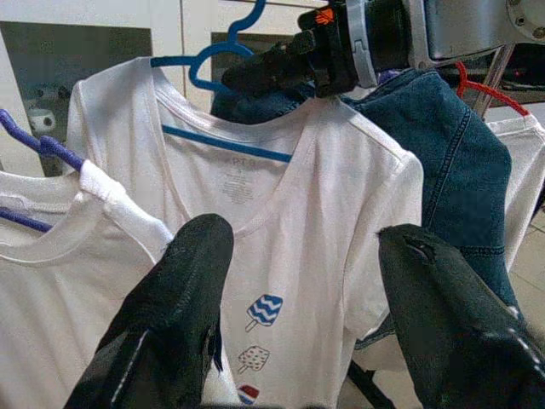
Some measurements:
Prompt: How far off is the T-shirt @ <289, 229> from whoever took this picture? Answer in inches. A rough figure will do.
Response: Roughly 13 inches

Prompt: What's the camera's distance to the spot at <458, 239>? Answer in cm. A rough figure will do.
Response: Roughly 38 centimeters

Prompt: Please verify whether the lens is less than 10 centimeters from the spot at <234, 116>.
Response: No

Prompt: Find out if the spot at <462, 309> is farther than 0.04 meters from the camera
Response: Yes

